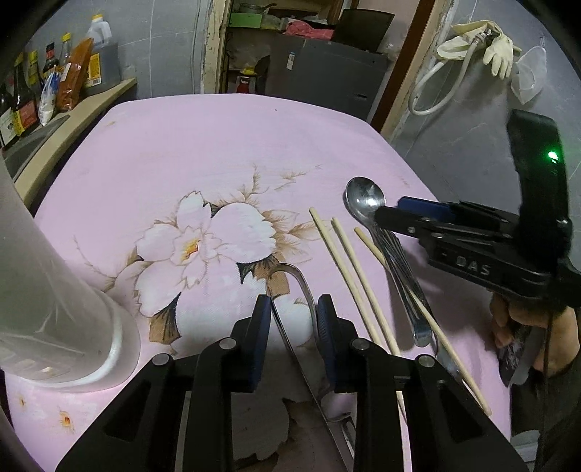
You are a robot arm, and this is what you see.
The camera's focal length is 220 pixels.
> Estimate how far from the lens the curved metal utensil handle at column 303, row 287 is. (Unit: centimeters) Roughly is fine. Return JSON.
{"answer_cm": 14}
> In this picture, how far from the camera is the pink floral cloth at column 218, row 153? (Unit: centimeters) Roughly is fine. Return JSON.
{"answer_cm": 20}
> What's the camera's distance to the point at column 303, row 100? (Unit: centimeters) Roughly is fine. Return JSON.
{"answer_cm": 94}
> Would you say the steel spoon at column 364, row 200 is behind the point at column 250, row 74, depth-wise, from the camera's view? Return JSON.
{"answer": false}
